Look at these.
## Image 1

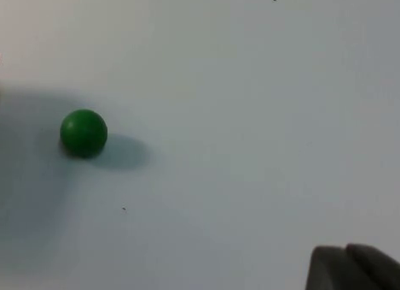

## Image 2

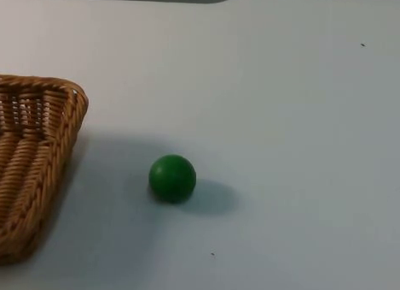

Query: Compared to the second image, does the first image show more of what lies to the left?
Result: No
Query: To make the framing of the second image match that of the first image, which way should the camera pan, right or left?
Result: Right
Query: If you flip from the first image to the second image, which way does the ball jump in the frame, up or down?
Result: Down
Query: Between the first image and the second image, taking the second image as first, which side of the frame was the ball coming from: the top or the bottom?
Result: The bottom
